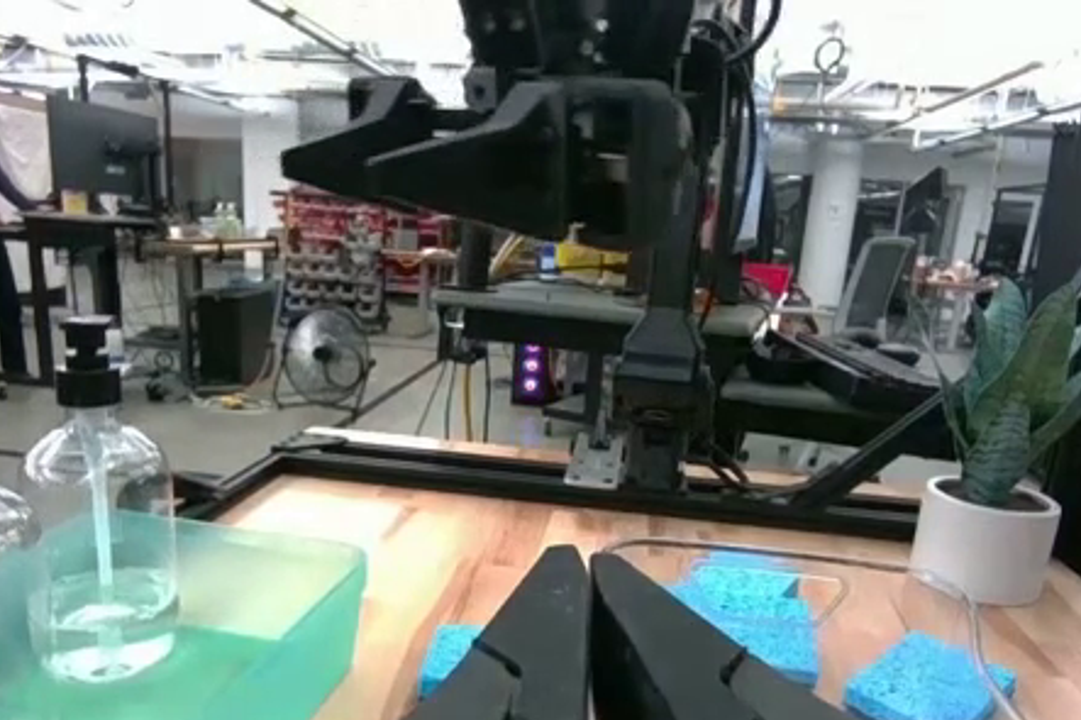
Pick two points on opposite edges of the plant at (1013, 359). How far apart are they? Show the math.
True span ≈ 10.2 cm
Edge pixels: (975, 323), (1078, 421)
Apparent span = √((1078 − 975)² + (421 − 323)²) = 142 px
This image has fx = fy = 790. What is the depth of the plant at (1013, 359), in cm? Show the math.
Distance from the camera = focal length × true span ÷ apparent span = 790 × 10.2 ÷ 142 = 56.7 cm
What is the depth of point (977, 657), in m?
0.53
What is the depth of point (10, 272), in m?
3.50
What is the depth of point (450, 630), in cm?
50.1
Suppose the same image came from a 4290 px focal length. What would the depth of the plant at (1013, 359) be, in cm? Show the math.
Distance from the camera = focal length × true span ÷ apparent span = 4290 × 10.2 ÷ 142 = 308.2 cm
